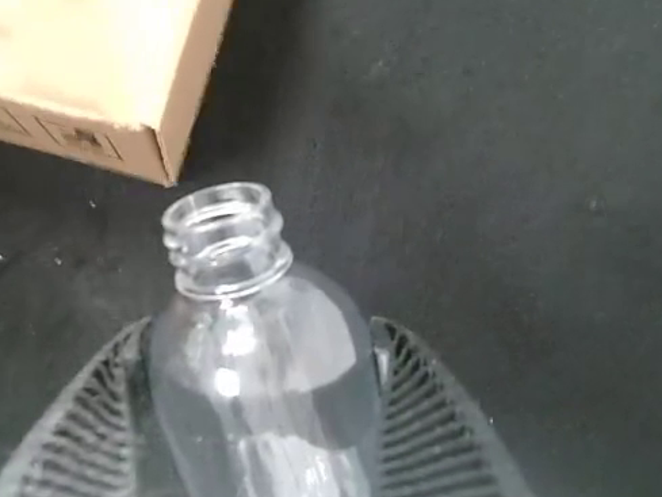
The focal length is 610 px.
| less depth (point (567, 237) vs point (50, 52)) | point (50, 52) |
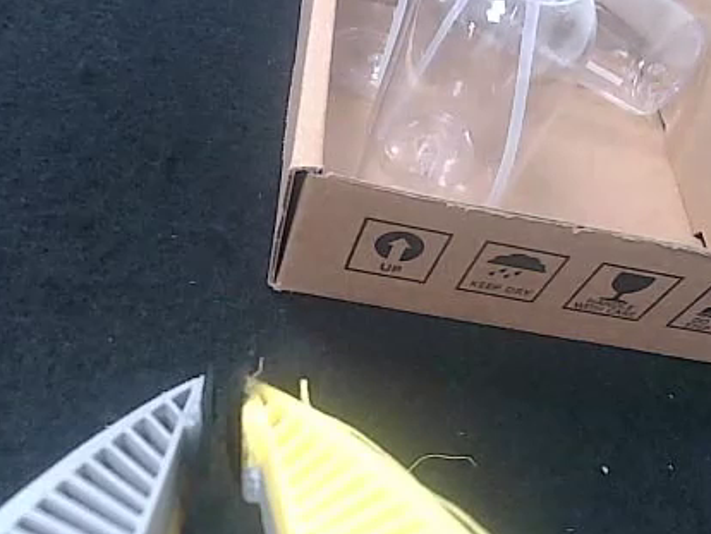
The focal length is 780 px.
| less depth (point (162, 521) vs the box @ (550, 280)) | point (162, 521) |
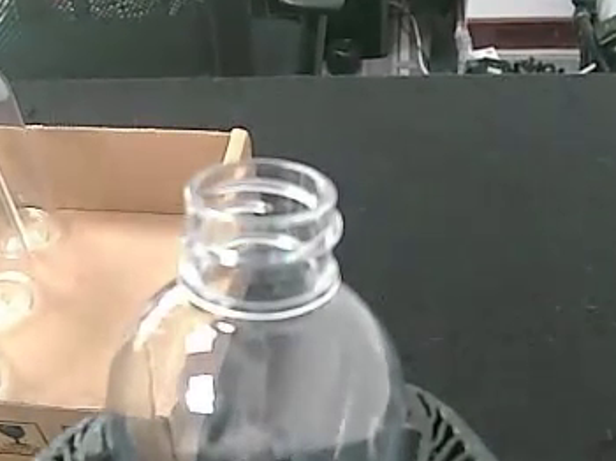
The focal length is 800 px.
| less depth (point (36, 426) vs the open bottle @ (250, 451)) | open bottle @ (250, 451) |
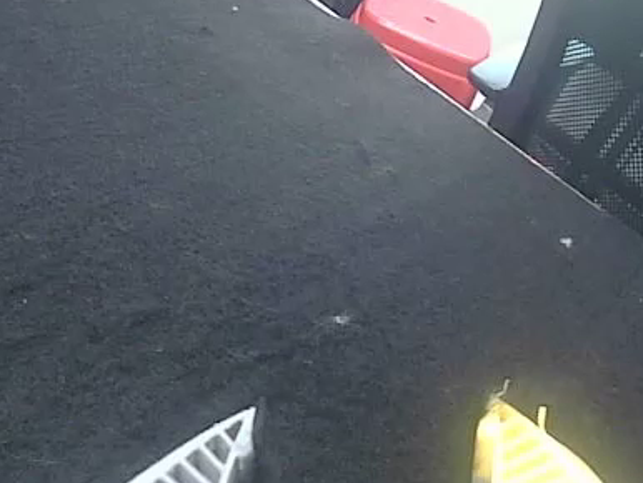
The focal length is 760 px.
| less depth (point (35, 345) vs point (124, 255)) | point (35, 345) |
